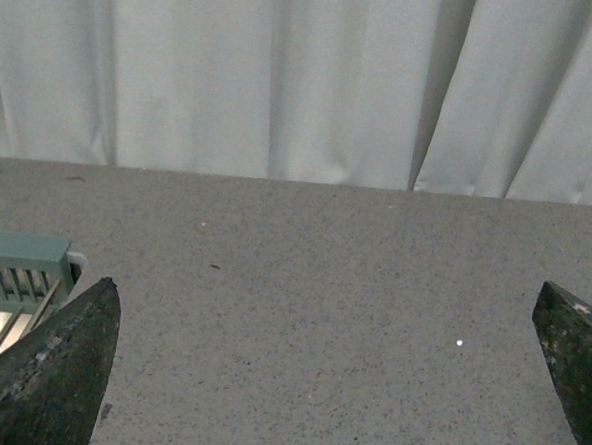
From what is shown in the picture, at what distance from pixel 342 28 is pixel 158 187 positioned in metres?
0.293

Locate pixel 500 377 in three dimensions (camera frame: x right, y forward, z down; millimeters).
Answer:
(172, 429, 130)

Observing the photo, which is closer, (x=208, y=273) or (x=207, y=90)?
(x=208, y=273)

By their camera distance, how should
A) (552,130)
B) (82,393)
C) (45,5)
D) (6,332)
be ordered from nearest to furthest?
(82,393)
(6,332)
(45,5)
(552,130)

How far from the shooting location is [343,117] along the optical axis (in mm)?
603

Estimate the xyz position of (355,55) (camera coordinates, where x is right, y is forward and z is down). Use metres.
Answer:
(0.067, 0.557, -0.188)

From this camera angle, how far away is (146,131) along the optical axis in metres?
0.622

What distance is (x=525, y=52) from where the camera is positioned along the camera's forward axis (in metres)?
0.554

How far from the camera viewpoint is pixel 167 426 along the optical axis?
0.366 metres

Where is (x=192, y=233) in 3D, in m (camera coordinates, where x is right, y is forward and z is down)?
(-0.116, 0.554, 0.012)

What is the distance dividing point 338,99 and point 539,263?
0.960 feet

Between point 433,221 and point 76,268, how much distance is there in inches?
16.14

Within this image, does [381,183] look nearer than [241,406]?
No

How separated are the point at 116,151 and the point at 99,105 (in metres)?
0.063

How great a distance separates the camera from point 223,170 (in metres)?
0.646

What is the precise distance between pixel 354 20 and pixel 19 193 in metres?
0.444

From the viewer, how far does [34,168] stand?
63.9cm

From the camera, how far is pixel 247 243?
54.6 cm

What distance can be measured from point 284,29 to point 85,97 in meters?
0.265

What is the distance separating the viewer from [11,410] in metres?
0.065

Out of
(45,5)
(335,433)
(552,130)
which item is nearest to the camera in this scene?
(335,433)

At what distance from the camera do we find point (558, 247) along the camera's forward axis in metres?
0.588

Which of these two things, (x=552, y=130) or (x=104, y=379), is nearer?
(x=104, y=379)
